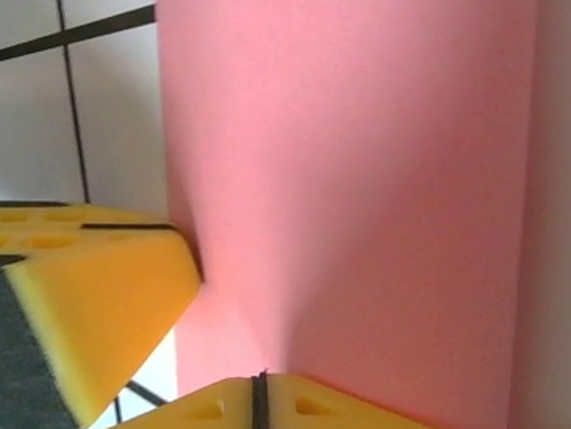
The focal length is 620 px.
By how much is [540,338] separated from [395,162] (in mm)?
30

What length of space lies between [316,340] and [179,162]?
0.050 m

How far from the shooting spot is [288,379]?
0.088 m

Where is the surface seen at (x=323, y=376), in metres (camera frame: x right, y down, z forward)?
(0.006, 0.028, 0.111)

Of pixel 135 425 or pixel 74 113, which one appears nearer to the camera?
pixel 135 425

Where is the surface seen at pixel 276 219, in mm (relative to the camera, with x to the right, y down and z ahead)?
(-2, 1, 112)

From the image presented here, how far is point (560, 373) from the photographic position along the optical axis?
83 mm

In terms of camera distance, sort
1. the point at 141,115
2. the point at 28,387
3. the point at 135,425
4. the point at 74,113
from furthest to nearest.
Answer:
the point at 74,113 → the point at 141,115 → the point at 28,387 → the point at 135,425

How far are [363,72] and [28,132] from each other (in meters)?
0.143

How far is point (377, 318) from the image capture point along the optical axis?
99mm

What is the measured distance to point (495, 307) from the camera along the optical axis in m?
0.086

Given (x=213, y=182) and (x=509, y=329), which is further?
(x=213, y=182)

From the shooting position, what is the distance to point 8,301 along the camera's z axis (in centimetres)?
10.5

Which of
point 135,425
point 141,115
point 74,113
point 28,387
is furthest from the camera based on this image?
point 74,113

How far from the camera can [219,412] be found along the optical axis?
80 millimetres

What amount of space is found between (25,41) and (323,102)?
0.127m

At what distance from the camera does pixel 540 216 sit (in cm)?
8.0

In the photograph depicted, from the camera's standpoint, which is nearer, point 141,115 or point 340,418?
point 340,418

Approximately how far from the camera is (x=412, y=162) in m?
0.088

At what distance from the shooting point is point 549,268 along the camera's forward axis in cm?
8.1

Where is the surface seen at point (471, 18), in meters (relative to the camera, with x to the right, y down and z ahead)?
(0.023, -0.025, 0.078)

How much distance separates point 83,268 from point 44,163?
9.3 cm

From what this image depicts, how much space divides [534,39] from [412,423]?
0.048 meters
